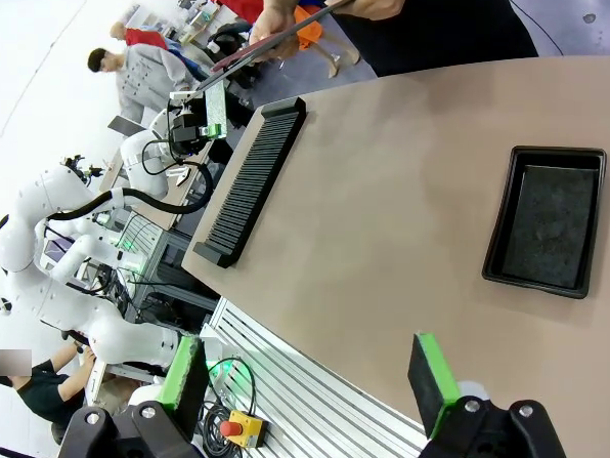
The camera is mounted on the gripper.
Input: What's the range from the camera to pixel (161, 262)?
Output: About 227 cm from the camera.
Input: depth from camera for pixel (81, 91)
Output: Somewhere near 391 cm.
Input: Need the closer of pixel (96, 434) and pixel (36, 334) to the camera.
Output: It looks like pixel (96, 434) is nearer.
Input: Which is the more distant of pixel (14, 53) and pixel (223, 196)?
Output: Pixel (14, 53) is more distant.
